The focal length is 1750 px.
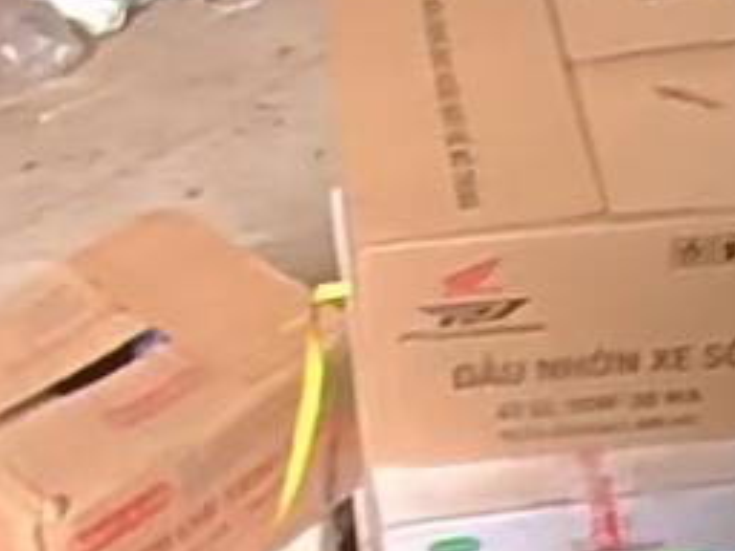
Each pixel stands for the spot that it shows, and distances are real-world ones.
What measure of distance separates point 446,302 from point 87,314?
43.0 cm

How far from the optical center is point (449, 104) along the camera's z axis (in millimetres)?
1388

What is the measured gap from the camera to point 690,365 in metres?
1.38

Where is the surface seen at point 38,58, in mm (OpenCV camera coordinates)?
(-516, -340, 2740)

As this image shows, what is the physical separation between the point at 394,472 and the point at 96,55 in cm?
149.7

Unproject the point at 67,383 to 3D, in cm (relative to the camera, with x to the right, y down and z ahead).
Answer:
(-26.7, 9.6, 156.4)

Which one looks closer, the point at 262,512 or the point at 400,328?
the point at 400,328

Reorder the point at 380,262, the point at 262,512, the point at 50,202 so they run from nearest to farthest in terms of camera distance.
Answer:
the point at 380,262, the point at 262,512, the point at 50,202

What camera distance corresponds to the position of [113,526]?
1.46 meters

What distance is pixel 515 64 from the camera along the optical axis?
146.9 centimetres

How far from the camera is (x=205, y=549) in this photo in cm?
156.3

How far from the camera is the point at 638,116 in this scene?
4.742 feet

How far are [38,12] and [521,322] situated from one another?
172.1 cm

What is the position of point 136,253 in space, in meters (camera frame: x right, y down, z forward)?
(-0.217, -0.020, 1.646)

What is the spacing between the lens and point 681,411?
140.4cm

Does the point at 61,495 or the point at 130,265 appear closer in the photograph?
the point at 61,495

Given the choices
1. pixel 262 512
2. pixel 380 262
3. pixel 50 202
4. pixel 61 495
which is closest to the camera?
pixel 380 262

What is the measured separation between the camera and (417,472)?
4.645 feet

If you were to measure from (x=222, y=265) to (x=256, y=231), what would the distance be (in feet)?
2.50

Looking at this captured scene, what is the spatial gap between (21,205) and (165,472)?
1.16m

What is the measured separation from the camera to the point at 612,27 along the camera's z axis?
4.993ft

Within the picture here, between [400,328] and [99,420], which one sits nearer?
[400,328]

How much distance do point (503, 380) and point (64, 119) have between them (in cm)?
142.1
